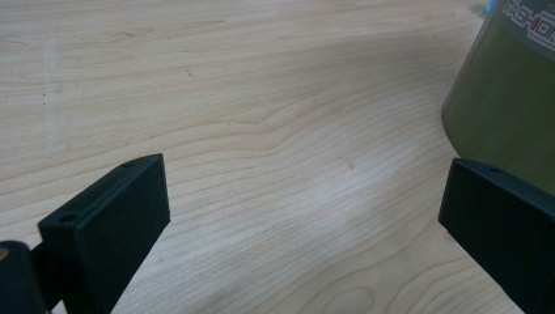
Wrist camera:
less depth (point column 539, row 131 vs point column 35, row 93) ... point column 539, row 131
less depth (point column 107, row 275 vs point column 126, row 17) ... point column 107, row 275
less depth (point column 412, row 220 vs point column 229, row 15) ... point column 412, row 220
